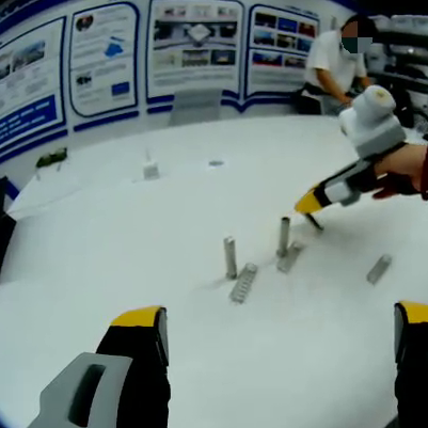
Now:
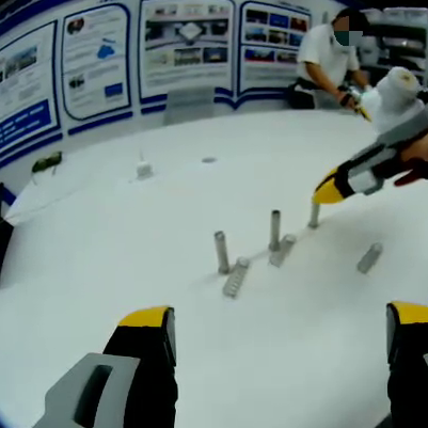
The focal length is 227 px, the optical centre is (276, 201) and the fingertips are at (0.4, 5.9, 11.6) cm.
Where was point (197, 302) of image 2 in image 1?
[203, 306]
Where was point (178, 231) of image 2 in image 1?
[184, 234]
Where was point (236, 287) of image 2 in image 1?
[244, 292]
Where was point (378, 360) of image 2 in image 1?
[384, 361]
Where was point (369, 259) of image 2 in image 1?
[378, 270]
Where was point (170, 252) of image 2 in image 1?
[175, 255]
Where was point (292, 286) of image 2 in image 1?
[299, 293]
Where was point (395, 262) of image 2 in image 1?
[402, 270]
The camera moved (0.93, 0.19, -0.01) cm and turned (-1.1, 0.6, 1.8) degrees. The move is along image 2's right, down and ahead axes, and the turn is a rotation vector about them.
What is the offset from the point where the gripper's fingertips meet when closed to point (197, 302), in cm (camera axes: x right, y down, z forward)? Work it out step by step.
Match in image 1: (203, 306)
Lens distortion: too large to triangulate
Depth by eye ≈ 22.3 cm
Right of the camera ≈ -8.7 cm
Down from the camera ≈ 11.2 cm
Offset = (right, down, depth) − fingertips = (-8.7, 11.2, 22.3) − (0.4, 5.9, 11.6) = (-9.1, 5.3, 10.7) cm
If I closed now, would that point be between the fingertips? no
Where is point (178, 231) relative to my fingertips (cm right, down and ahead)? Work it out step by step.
Match in image 1: (184, 234)
Lens distortion: small
Without the rotation = (184, 234) rotated by (1.1, -0.6, -1.8) degrees = (182, 233)
Parallax in x = 182 − 178 = 4 px, too small to triangulate
Depth by eye ≈ 32.5 cm
Right of the camera ≈ -15.1 cm
Down from the camera ≈ 4.5 cm
Offset = (right, down, depth) − fingertips = (-15.1, 4.5, 32.5) − (0.4, 5.9, 11.6) = (-15.5, -1.4, 20.9) cm
If I closed now, would that point be between the fingertips? no
